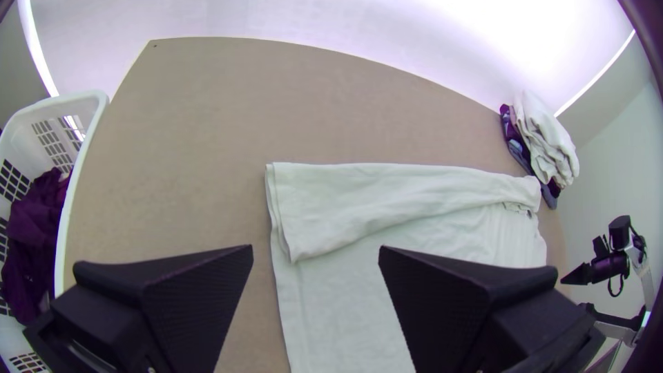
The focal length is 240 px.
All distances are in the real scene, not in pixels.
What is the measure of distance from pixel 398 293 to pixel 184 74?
1.268 feet

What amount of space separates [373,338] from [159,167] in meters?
0.31

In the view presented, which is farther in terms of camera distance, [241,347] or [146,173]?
[146,173]

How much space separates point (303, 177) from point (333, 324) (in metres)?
0.16

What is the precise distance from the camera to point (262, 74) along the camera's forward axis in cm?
33.3

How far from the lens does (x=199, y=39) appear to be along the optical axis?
1.113ft

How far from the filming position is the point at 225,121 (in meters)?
0.28

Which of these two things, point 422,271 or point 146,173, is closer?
point 422,271

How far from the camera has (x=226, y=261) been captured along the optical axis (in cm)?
8.2

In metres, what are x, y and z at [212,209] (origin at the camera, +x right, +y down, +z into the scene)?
(-0.108, 0.019, 0.234)

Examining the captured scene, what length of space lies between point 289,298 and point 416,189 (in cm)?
21.9

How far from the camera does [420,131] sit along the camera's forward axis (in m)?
0.38

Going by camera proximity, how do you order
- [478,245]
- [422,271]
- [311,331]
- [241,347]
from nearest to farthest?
[422,271] → [241,347] → [311,331] → [478,245]

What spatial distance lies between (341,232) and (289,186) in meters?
0.08

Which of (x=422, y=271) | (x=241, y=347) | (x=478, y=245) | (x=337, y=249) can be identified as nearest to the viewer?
(x=422, y=271)

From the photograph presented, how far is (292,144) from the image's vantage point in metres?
0.29

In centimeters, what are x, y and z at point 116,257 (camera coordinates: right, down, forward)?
(-21.1, 7.0, 18.0)

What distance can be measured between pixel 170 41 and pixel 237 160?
310 millimetres

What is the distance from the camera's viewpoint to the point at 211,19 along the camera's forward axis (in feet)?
1.15

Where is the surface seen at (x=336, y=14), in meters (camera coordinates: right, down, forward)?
(0.044, -0.357, 0.385)

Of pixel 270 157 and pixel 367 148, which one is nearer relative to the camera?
pixel 270 157

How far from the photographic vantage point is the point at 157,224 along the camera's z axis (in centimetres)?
21.0

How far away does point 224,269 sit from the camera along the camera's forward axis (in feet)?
0.26
